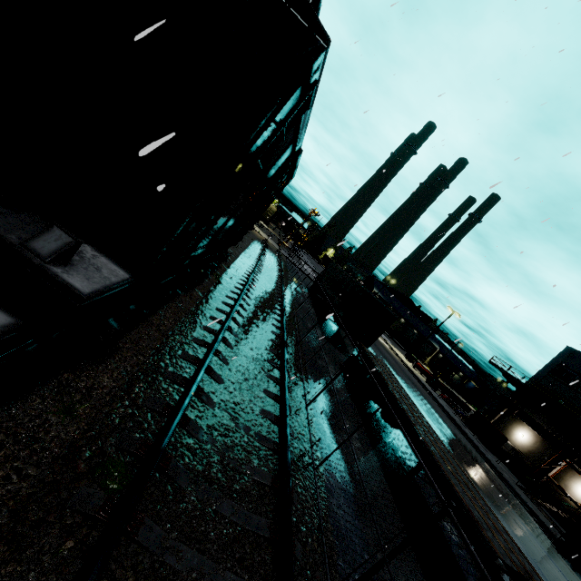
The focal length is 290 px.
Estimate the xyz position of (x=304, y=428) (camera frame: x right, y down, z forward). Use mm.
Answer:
(333, 3255, 6875)

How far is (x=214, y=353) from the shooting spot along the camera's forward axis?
647 cm

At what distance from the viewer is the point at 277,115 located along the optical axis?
365 centimetres

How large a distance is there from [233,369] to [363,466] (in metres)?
4.88

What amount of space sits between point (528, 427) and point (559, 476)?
18.1 feet

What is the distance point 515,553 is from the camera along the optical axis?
21.3 feet

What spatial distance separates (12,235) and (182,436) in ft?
10.4

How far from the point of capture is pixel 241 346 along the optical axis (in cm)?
781

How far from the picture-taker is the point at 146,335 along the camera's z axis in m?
5.49

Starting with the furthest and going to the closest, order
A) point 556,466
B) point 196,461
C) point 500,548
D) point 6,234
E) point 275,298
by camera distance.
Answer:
point 556,466, point 275,298, point 500,548, point 196,461, point 6,234

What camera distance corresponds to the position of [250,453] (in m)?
4.89

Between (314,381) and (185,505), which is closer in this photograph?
(185,505)

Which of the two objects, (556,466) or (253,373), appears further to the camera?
(556,466)

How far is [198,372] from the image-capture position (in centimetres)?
540

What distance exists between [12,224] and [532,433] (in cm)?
4520

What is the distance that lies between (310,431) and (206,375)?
2.93 metres

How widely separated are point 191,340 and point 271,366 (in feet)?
8.82

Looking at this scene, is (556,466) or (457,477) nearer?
(457,477)

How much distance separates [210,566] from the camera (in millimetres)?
3121

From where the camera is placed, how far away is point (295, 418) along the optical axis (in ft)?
22.3

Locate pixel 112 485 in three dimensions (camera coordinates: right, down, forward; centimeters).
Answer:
(-182, 199, 297)

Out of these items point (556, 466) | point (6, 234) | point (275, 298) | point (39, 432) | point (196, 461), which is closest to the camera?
point (6, 234)

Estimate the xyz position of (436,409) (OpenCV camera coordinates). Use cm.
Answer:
(1337, 1095, 2666)
